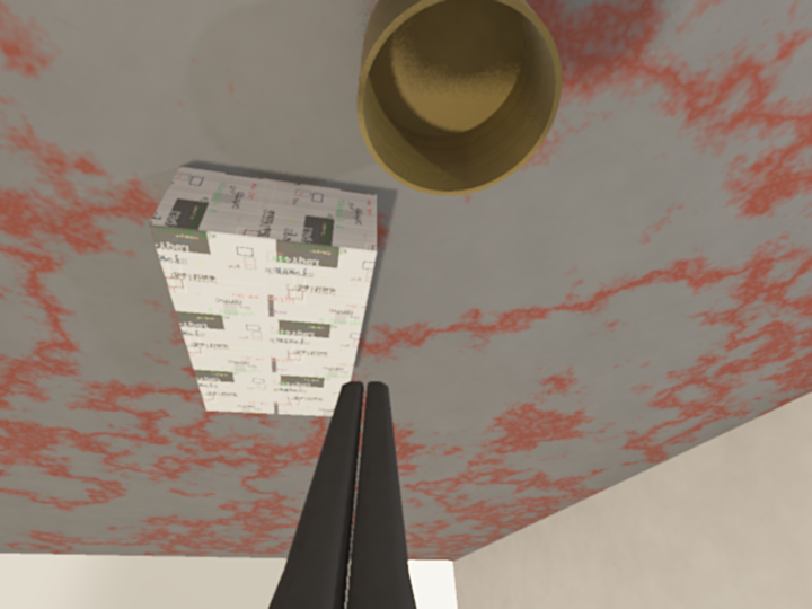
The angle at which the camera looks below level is 41°.
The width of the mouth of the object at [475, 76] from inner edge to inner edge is 8.0 centimeters.
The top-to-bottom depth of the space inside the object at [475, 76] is 5.2 centimeters.
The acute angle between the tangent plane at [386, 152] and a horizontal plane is 89°.
